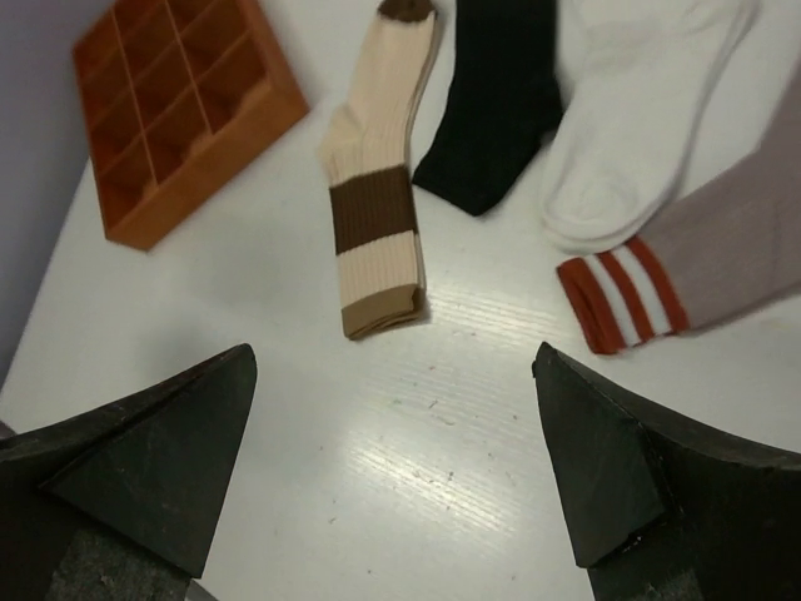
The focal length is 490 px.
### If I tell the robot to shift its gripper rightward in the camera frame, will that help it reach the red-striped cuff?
Yes

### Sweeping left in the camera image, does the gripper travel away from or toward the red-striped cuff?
Away from

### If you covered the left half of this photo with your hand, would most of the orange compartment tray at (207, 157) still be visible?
No

